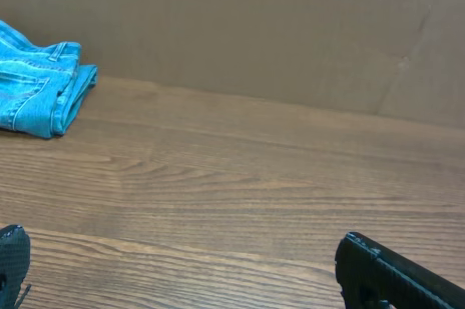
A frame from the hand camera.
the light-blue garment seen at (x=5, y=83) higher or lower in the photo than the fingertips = Higher
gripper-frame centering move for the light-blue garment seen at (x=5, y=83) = Left 24.8 centimeters, down 6.7 centimeters
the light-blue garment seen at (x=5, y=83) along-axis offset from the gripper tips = 35.6 centimeters
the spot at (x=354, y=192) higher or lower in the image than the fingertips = Higher
